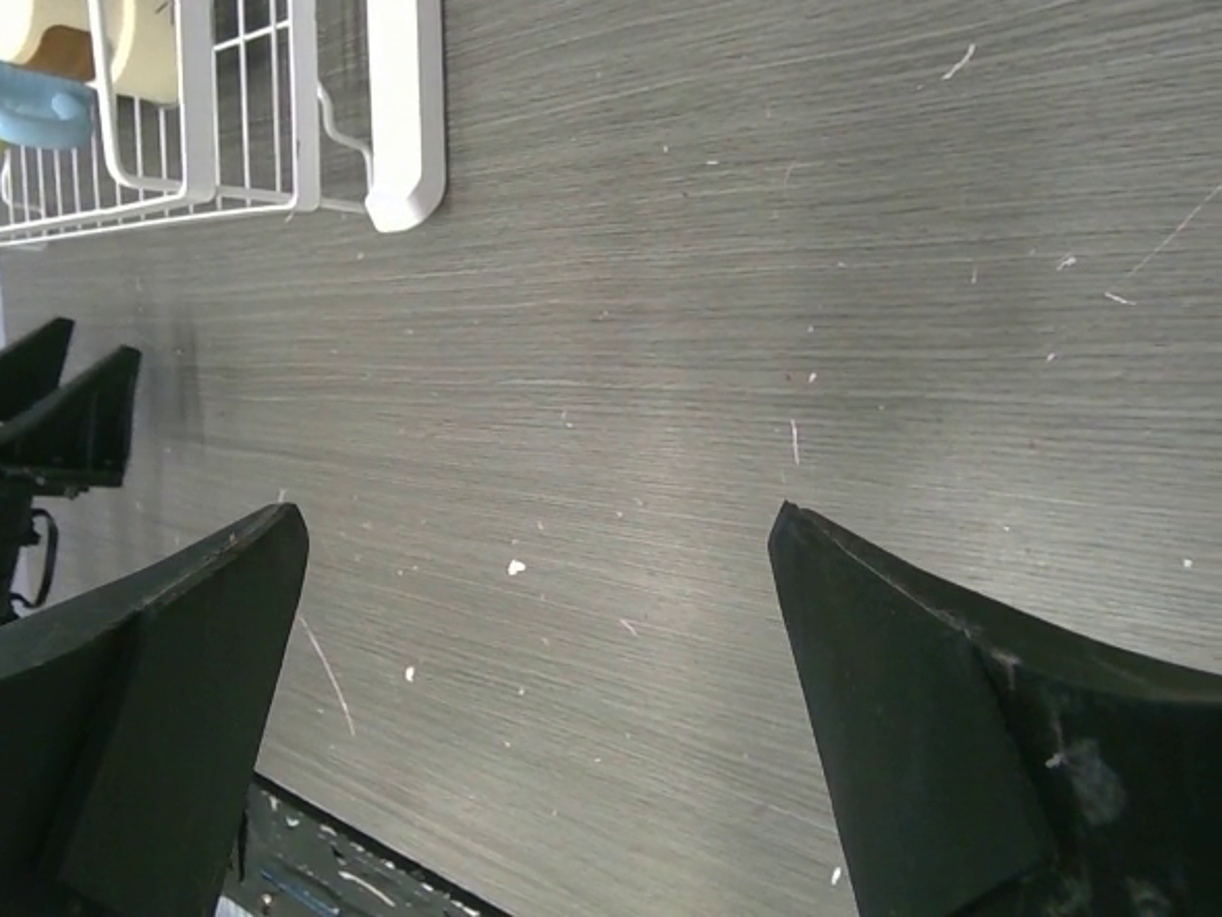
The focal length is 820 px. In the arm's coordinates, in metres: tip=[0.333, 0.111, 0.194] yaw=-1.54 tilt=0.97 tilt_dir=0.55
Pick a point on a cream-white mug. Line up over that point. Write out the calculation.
Cream-white mug: pixel (30, 5)
Spot straight below the gripper: (835, 446)
Error right in the picture ≈ -0.314 m
Error up in the picture ≈ 0.191 m
Picture right, in the arm's axes = (cos(yaw), sin(yaw)) = (cos(-1.54), sin(-1.54)) = (0.031, -1.000)
Picture up, in the arm's axes = (-sin(yaw), cos(yaw)) = (1.000, 0.031)
Move = error right × picture right + error up × picture up = -0.314 × (0.031, -1.000) + 0.191 × (1.000, 0.031) = (0.181, 0.320) m
Goal = tip + move = (0.333, 0.111) + (0.181, 0.320) = (0.514, 0.431) m
Distance to move = √(0.181² + 0.320²) = 0.368 m
Already lined up (within 0.02 m)? 0.368 ≥ 0.02, so no
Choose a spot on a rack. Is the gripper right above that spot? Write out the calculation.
Rack: pixel (252, 133)
Spot straight below the gripper: (835, 446)
Error right in the picture ≈ -0.339 m
Error up in the picture ≈ 0.168 m
Picture right, in the arm's axes = (cos(yaw), sin(yaw)) = (cos(-1.54), sin(-1.54)) = (0.031, -1.000)
Picture up, in the arm's axes = (-sin(yaw), cos(yaw)) = (1.000, 0.031)
Move = error right × picture right + error up × picture up = -0.339 × (0.031, -1.000) + 0.168 × (1.000, 0.031) = (0.157, 0.344) m
Goal = tip + move = (0.333, 0.111) + (0.157, 0.344) = (0.490, 0.455) m
Distance to move = √(0.157² + 0.344²) = 0.378 m
Lined up (within 0.02 m)? 0.378 ≥ 0.02, so no
